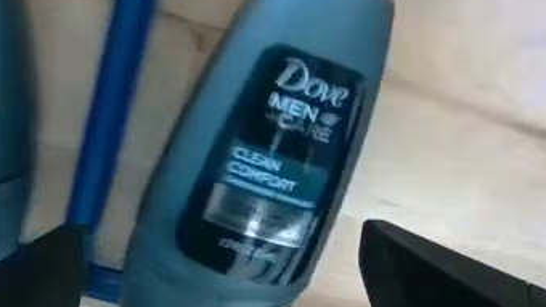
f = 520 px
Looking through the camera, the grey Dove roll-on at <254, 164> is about 12 centimetres away.
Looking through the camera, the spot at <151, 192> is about 12 centimetres away.
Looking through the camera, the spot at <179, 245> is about 12 centimetres away.
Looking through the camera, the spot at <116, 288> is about 16 centimetres away.
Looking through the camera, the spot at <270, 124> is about 11 centimetres away.
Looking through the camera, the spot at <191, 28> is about 13 centimetres away.
